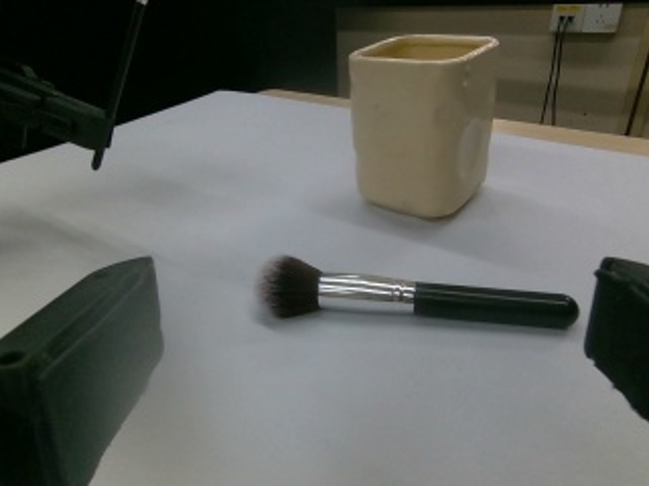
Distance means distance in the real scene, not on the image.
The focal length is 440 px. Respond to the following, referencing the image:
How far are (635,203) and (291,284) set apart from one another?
24.9 centimetres

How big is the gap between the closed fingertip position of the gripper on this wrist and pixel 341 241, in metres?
0.186

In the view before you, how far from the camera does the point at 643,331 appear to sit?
2.89 inches

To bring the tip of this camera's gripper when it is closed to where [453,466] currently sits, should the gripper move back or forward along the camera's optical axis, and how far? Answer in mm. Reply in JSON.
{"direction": "forward", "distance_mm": 51}

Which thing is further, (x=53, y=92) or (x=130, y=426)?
(x=53, y=92)

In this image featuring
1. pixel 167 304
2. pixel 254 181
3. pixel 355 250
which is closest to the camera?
pixel 167 304

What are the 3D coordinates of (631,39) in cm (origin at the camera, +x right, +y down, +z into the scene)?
(84.4, -56.0, 118.4)

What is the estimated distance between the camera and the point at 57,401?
0.059 metres

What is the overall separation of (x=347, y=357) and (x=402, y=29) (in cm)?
159.2

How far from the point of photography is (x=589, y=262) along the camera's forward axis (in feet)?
0.830

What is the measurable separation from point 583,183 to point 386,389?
0.810 feet

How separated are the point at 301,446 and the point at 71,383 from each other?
0.439 feet

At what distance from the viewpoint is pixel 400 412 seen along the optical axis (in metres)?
0.186

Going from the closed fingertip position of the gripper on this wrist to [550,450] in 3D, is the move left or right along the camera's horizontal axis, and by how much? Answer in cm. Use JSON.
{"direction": "right", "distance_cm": 7.5}

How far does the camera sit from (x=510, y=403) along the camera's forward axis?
183mm

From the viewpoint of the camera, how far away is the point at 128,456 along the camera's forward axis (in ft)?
0.597

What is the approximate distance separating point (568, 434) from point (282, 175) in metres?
0.301

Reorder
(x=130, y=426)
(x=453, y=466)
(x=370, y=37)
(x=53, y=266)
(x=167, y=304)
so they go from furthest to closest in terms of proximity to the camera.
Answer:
(x=370, y=37) > (x=53, y=266) > (x=167, y=304) > (x=130, y=426) > (x=453, y=466)

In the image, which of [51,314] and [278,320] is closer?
[51,314]

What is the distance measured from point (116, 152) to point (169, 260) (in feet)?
0.858

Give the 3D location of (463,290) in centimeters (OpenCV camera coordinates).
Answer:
(7.1, 2.4, 22.3)

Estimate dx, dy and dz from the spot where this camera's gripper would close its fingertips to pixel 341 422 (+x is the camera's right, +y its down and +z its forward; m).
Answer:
(-0.003, 0.069, 0.072)

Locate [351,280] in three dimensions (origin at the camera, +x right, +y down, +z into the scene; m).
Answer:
(0.015, 0.020, 0.233)

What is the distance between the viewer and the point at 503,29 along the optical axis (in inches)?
53.25

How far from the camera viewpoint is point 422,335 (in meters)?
0.220

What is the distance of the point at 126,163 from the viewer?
47.1cm

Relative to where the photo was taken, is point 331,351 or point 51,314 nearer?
point 51,314
